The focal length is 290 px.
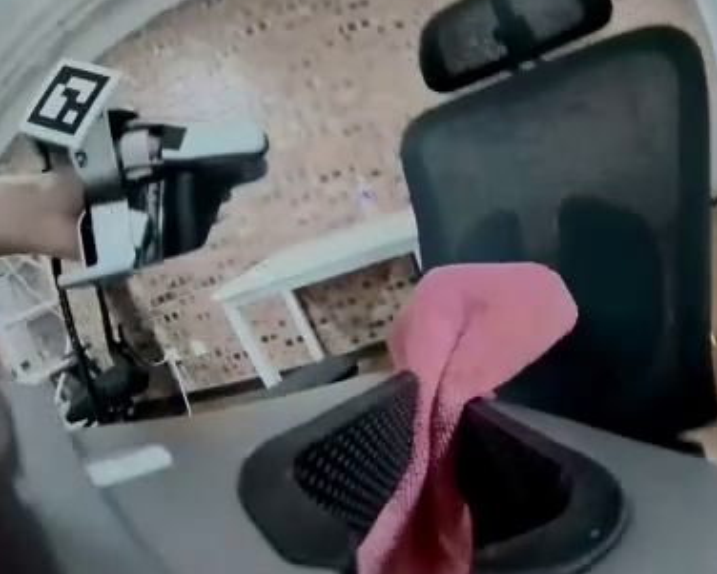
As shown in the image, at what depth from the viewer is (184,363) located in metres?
1.87

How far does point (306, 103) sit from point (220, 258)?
0.93 metres

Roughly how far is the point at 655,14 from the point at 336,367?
2839 millimetres

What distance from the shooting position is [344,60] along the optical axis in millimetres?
1186

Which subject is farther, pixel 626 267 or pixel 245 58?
pixel 245 58

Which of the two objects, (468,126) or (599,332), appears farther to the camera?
(468,126)

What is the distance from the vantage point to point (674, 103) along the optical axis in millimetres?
153

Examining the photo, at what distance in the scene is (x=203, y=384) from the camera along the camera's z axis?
75.33 inches

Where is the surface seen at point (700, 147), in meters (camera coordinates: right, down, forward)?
(0.361, -0.138, 0.144)

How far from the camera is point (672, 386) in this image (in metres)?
0.21

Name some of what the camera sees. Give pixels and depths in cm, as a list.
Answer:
- cloth (466, 388): 10.2 cm

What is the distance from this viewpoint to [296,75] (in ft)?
4.05

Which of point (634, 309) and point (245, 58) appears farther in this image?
point (245, 58)

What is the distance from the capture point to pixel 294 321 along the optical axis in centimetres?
169.4

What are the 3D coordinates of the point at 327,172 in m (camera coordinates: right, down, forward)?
(-0.175, -0.562, 1.394)

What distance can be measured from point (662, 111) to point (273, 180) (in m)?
1.52

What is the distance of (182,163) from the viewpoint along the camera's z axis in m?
0.19

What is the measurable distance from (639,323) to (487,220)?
0.846ft
